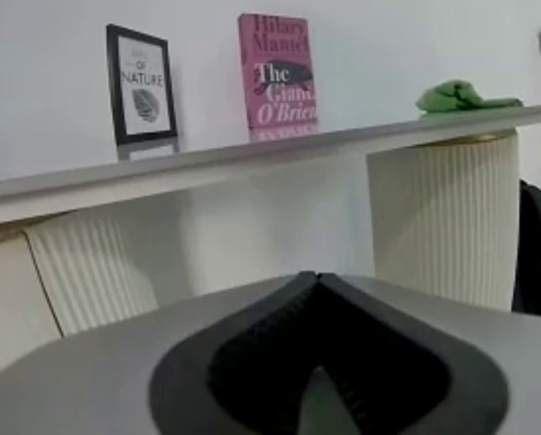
Operator: Please tell me the depth of pixel (338, 246) as seen from the camera. I need it in millimeters.
Robot: 871 mm
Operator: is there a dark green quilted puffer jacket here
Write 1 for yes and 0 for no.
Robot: 0
Operator: At which pixel can you see the pink book, and how far away, in millimeters?
Robot: (277, 78), 565 mm
